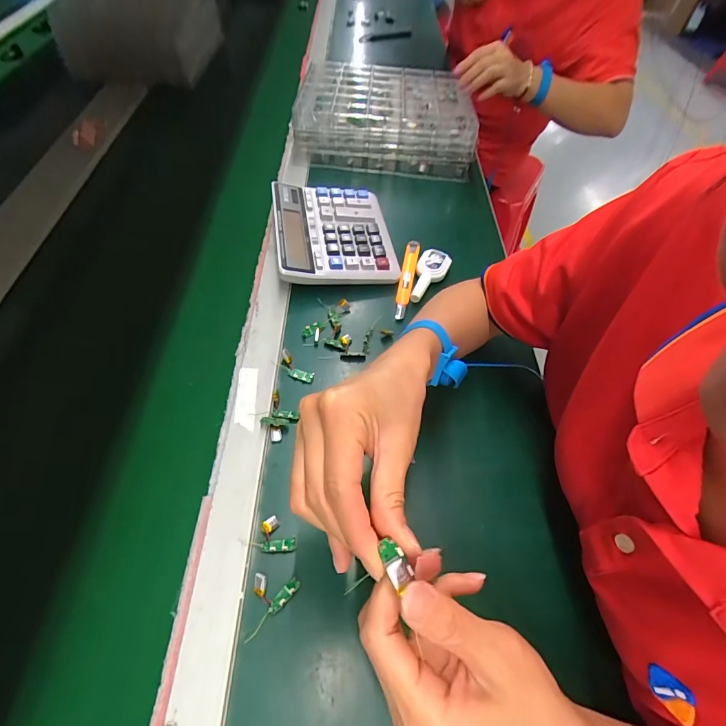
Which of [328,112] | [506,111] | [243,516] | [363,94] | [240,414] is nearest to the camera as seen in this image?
[243,516]

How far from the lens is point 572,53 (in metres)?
0.72

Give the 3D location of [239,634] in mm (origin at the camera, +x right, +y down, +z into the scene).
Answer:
(-94, 207, 302)

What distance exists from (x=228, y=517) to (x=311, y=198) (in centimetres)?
42.7

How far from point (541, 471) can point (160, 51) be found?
96.6 centimetres

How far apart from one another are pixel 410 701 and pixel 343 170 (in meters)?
0.68

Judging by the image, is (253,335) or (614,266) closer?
(614,266)

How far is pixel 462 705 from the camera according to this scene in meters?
0.17

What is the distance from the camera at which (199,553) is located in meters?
0.34

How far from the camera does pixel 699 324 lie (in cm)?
21.4

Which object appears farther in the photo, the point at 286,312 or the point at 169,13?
the point at 169,13

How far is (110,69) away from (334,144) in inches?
23.77

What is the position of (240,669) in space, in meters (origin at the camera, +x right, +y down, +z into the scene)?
(-0.089, 0.222, 0.288)

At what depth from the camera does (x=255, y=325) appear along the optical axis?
472mm

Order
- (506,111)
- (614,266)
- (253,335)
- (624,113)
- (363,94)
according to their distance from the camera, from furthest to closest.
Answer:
1. (506,111)
2. (624,113)
3. (363,94)
4. (253,335)
5. (614,266)

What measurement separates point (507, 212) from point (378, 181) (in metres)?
0.63

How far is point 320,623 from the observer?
0.31 metres

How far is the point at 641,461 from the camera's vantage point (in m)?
0.21

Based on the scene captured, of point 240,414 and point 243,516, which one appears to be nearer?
point 243,516

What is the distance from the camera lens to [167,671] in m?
0.29

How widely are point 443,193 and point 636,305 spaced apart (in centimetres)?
48.9

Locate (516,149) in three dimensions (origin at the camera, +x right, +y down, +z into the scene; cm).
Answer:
(39.3, -54.4, 101.4)

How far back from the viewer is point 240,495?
359 millimetres
